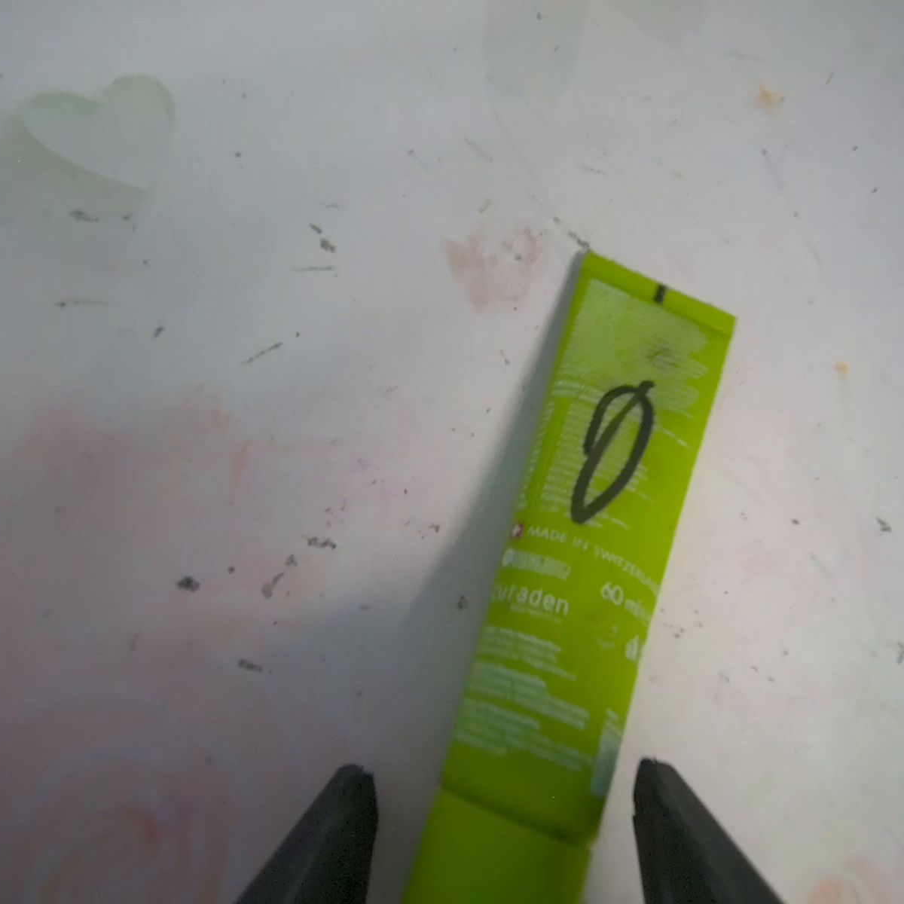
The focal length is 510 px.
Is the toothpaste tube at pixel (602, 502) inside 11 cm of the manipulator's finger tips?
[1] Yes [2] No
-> 1
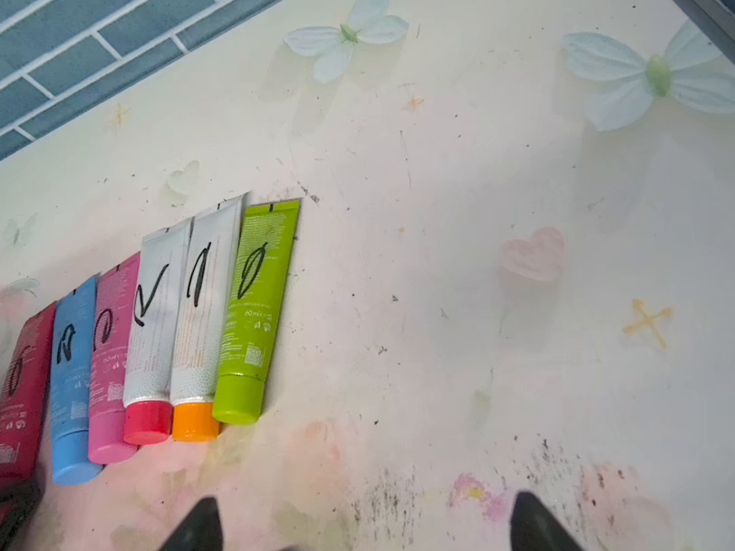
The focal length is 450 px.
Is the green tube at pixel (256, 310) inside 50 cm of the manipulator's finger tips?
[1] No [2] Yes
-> 2
